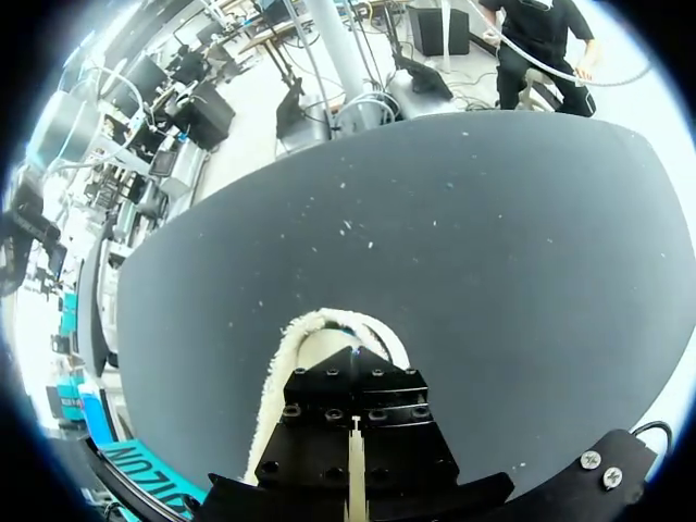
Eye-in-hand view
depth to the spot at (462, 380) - 12.5 cm.
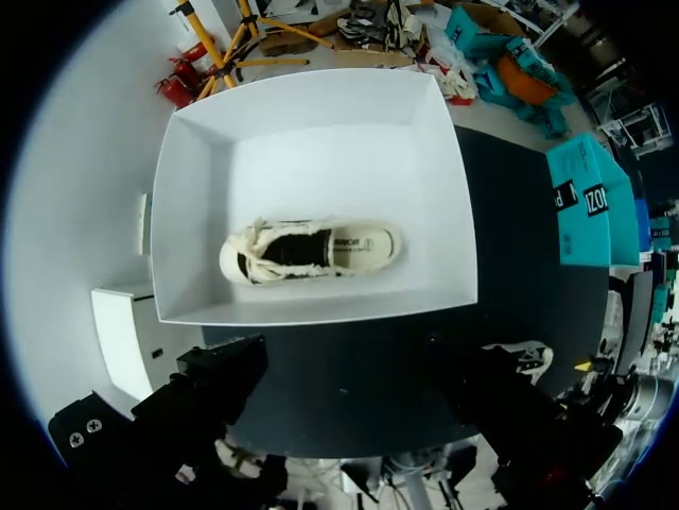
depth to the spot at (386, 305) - 25.3 cm.
